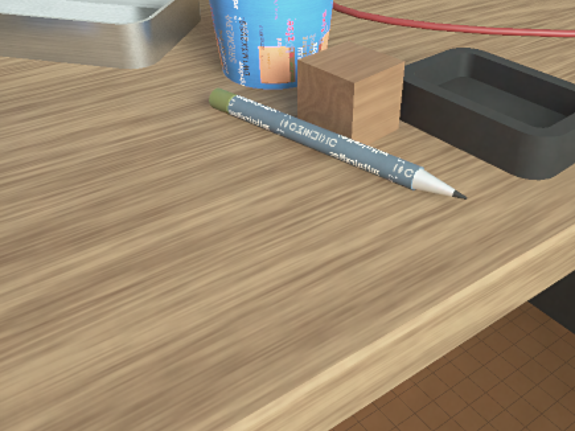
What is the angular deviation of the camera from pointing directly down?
About 54 degrees
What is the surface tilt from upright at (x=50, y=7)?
About 90 degrees
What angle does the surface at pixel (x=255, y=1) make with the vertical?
About 4 degrees
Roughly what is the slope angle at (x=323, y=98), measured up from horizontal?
About 90 degrees
